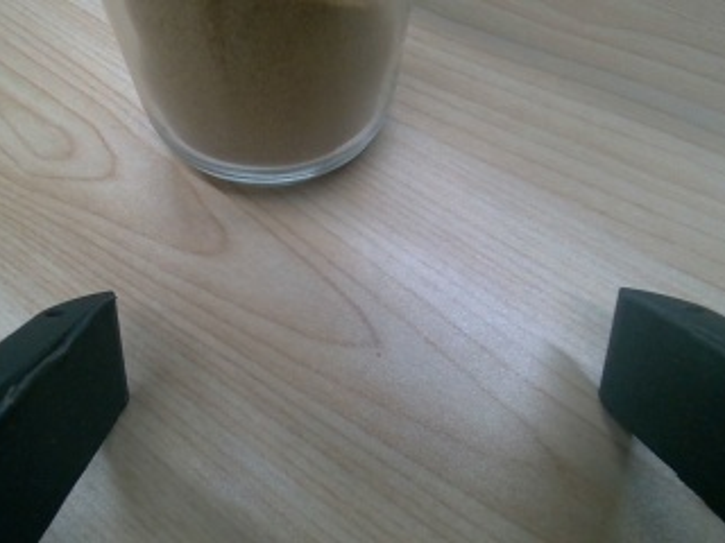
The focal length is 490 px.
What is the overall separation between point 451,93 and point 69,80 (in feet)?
0.31

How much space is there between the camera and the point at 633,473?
0.281 feet

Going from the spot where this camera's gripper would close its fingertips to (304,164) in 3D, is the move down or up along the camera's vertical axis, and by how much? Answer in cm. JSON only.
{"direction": "up", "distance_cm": 2.8}

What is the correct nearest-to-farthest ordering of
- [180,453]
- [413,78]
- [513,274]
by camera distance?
[180,453]
[513,274]
[413,78]

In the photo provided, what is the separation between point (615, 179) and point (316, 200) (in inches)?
2.61

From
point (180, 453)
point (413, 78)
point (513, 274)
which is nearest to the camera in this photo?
point (180, 453)

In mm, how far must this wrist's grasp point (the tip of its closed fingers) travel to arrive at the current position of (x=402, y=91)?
53

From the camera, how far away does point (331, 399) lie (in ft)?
0.28

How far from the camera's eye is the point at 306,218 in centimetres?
10.3

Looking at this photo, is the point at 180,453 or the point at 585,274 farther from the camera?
the point at 585,274

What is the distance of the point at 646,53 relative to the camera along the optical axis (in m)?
0.14

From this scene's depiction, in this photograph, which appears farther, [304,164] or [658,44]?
[658,44]

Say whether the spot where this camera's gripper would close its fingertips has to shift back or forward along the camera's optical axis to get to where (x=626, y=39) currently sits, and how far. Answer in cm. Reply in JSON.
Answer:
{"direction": "forward", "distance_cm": 2.4}

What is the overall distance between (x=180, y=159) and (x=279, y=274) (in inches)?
1.48

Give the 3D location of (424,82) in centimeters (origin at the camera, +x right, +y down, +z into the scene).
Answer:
(1.5, -4.7, 12.4)

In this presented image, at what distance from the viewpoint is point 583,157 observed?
116mm

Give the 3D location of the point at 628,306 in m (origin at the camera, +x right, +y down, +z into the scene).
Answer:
(0.040, 0.005, 0.079)

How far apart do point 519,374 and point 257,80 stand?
69mm

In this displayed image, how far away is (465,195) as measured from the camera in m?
0.11

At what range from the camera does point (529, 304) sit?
98 mm

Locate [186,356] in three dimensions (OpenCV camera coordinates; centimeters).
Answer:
(-3.2, 1.6, 8.8)

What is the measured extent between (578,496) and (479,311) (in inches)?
1.35

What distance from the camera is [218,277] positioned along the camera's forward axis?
0.313ft

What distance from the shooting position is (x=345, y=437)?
0.275 feet

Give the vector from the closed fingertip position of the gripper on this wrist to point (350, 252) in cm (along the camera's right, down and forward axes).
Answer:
(0.0, -1.0, -1.3)

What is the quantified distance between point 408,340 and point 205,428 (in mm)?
40
